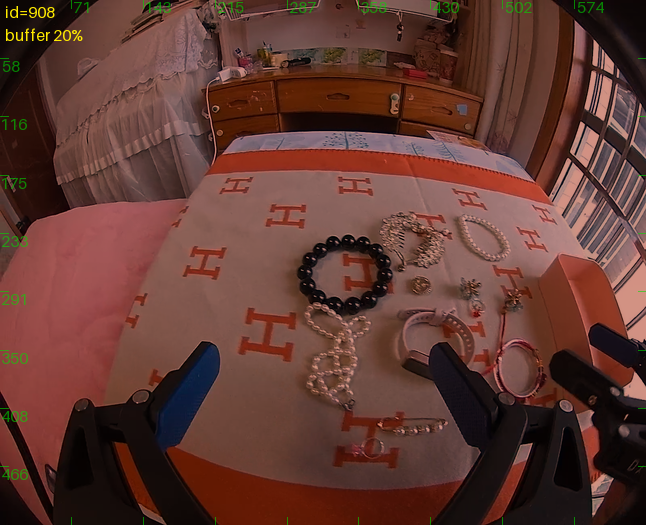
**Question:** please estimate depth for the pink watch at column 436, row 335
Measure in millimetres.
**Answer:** 194

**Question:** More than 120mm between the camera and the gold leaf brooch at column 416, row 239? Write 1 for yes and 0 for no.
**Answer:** 1

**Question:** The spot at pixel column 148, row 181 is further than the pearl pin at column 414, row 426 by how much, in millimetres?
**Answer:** 917

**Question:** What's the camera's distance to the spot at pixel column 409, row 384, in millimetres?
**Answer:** 172

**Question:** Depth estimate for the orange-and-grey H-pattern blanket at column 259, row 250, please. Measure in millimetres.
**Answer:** 260

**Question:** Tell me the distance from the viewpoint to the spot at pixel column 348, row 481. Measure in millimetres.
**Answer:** 129

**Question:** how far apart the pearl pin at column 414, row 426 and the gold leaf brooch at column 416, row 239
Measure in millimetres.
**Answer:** 192

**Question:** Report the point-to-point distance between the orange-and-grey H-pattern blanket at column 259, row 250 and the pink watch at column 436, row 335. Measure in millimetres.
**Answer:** 195

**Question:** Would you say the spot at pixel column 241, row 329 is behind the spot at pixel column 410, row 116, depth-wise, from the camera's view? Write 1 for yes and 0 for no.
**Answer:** 0

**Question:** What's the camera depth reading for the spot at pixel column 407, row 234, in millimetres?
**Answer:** 267

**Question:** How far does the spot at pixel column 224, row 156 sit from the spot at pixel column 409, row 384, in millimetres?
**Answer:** 466

